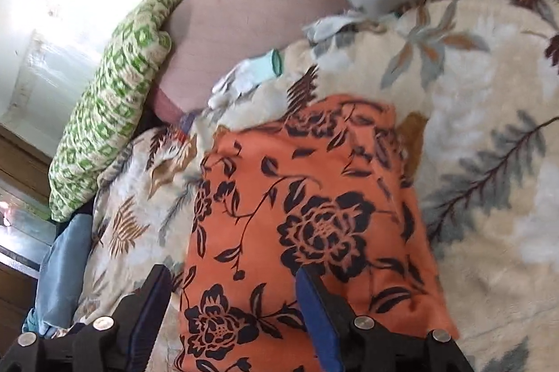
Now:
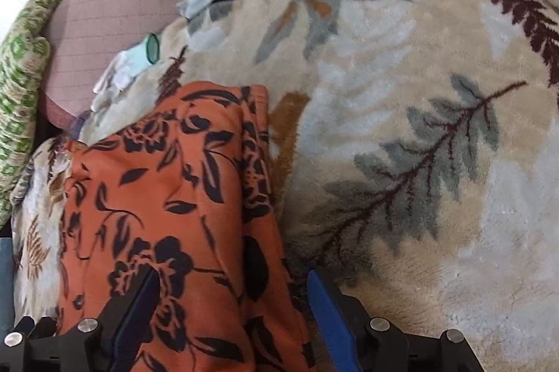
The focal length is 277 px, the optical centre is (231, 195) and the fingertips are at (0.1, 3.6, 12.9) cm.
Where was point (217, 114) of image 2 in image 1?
[376, 116]
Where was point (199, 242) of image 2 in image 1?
[378, 194]
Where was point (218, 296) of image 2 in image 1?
[393, 230]
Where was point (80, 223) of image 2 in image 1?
[234, 190]
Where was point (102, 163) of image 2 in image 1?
[264, 142]
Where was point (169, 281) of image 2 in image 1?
[353, 221]
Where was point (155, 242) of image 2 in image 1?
[336, 196]
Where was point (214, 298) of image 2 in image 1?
[391, 231]
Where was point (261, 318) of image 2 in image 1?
[410, 254]
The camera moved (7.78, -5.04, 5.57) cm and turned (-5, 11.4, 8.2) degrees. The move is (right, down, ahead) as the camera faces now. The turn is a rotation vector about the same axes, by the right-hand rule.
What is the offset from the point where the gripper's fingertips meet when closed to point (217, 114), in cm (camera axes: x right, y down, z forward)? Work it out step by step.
Same point in image 1: (376, 116)
Lens distortion: too large to triangulate
Depth by eye ≈ 16.1 cm
Right of the camera ≈ -0.8 cm
Down from the camera ≈ -4.9 cm
From the fingertips = (right, down, depth) − fingertips = (-0.8, -4.9, 16.1) − (0.1, 3.6, 12.9) = (-0.9, -8.5, 3.2) cm
Between the fingers? no
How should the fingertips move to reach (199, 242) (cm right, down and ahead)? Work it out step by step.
Same point in image 1: (378, 194)
Lens distortion: too large to triangulate
Depth by eye ≈ 13.0 cm
Right of the camera = (x − centre x) × depth / focal length = (199 − 231) × 13.0 / 277 = -1.5 cm
Down from the camera = (y − centre y) × depth / focal length = (242 − 195) × 13.0 / 277 = 2.2 cm
From the fingertips = (right, down, depth) − fingertips = (-1.5, 2.2, 13.0) − (0.1, 3.6, 12.9) = (-1.6, -1.4, 0.1) cm
Between the fingers? maybe
